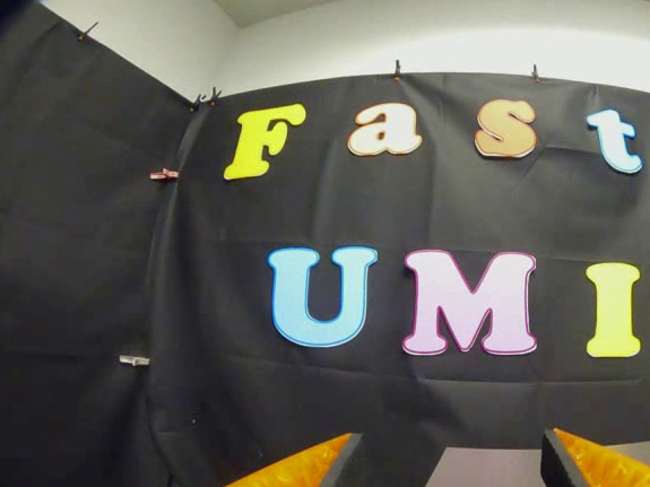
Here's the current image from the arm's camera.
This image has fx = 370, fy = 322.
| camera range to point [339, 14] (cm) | 160 |
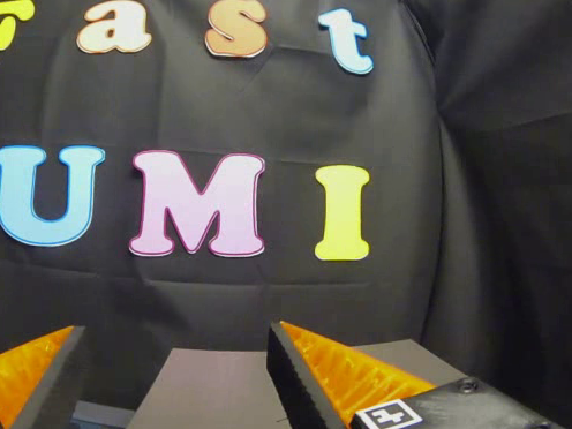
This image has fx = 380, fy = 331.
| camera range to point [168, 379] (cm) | 42 |
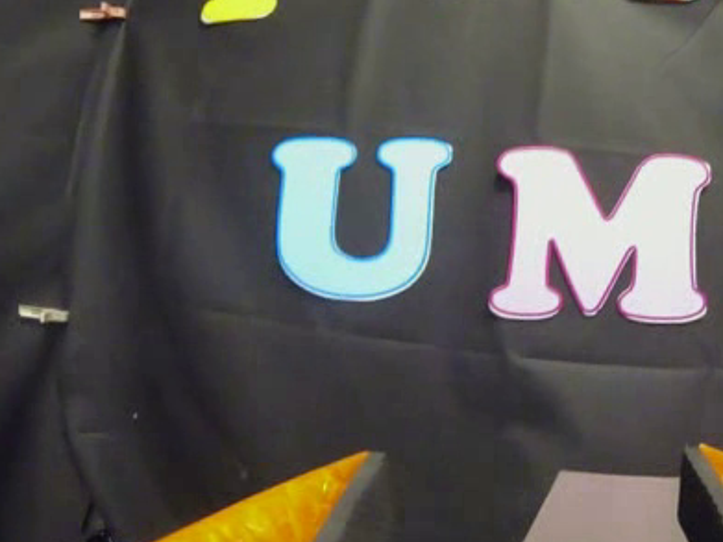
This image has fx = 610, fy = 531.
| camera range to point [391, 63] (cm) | 106 |
